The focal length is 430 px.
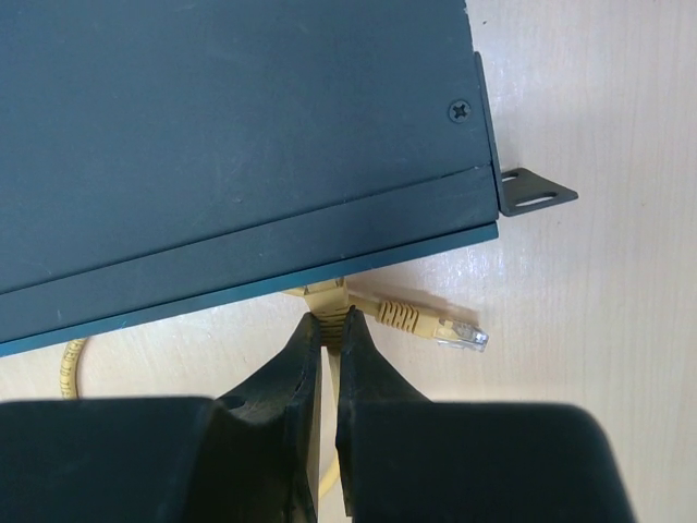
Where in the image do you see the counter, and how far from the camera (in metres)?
[610,414], 0.190 metres

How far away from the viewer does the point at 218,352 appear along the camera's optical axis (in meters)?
0.18

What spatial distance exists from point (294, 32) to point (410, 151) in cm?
4.0

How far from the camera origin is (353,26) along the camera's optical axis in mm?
101

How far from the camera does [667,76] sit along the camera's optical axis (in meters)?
0.14

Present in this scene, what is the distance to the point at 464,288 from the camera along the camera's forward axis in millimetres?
170

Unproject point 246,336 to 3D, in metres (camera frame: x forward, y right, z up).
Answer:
(0.179, -0.043, -0.030)

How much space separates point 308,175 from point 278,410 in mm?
65

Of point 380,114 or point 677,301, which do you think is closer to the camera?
point 380,114

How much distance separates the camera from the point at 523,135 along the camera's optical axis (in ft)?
0.49

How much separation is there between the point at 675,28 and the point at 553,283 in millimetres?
92

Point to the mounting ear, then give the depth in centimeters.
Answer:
[536, 194], 11.7 centimeters

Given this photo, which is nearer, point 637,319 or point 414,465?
point 414,465

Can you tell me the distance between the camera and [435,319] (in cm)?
16.4

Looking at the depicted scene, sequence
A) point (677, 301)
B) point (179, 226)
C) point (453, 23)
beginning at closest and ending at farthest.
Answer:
point (453, 23) → point (179, 226) → point (677, 301)

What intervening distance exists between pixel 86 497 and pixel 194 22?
0.10m

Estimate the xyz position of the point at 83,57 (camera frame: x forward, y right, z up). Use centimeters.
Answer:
(10.4, -6.6, 5.1)

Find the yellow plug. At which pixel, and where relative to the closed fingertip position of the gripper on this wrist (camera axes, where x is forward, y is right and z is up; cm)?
(327,296), offset (-0.7, -0.2, 0.9)

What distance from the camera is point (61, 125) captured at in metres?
0.11

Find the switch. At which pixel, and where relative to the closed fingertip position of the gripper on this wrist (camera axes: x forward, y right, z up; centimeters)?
(218,131), offset (-3.9, -2.9, 5.3)

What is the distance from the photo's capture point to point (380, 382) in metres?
0.08
